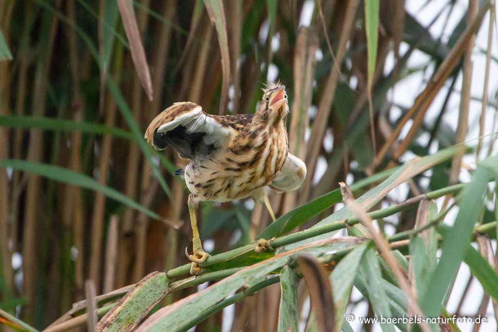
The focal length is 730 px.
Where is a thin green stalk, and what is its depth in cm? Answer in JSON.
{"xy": [318, 230], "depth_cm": 70.3}
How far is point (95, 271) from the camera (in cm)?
104.5
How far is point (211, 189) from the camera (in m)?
1.01
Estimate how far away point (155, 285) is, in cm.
80.8
